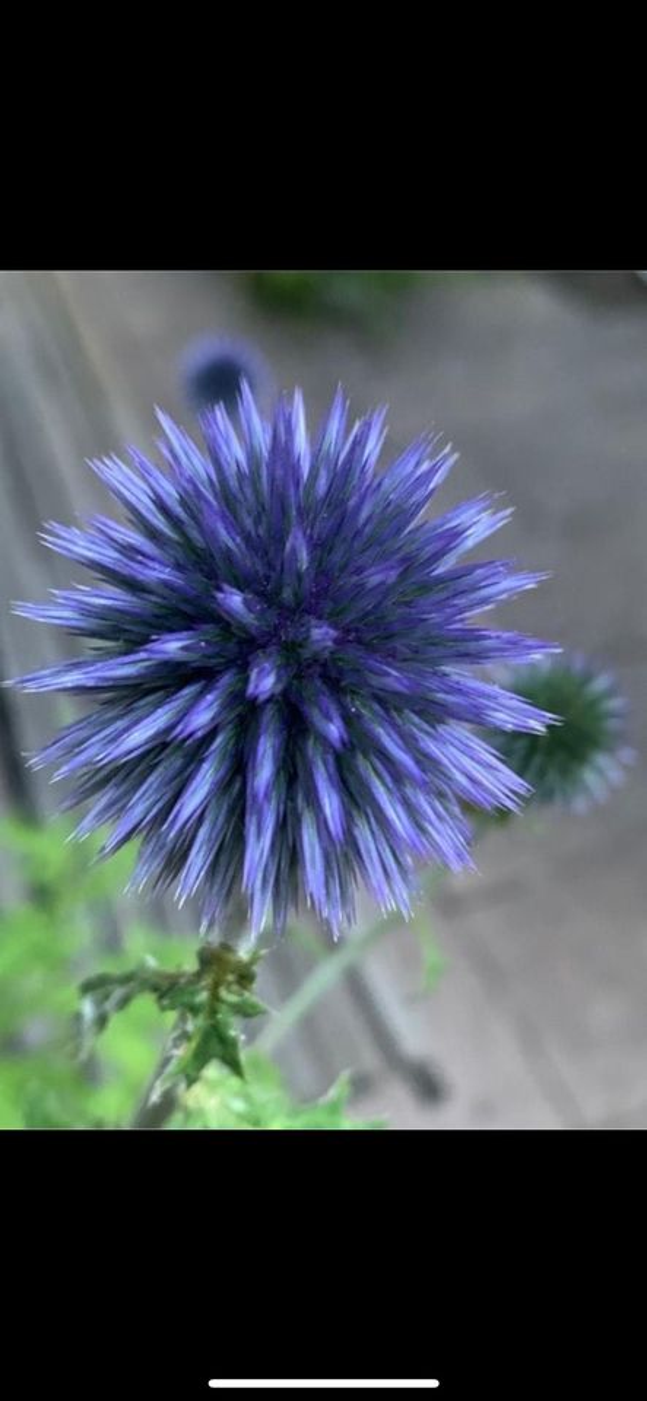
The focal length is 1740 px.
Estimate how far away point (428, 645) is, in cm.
13.8
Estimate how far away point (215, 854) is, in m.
0.137
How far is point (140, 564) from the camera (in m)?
0.137
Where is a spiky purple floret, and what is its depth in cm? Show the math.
Location: (285, 666)
Edges: (246, 386), (333, 928)
Size in pixels = √((333 − 246)² + (928 − 386)²) = 549 px
Physical size ≈ 4.3 cm
Distance = focal length × physical size ÷ size in pixels = 1740 × 4.3 ÷ 549 = 13.6 cm
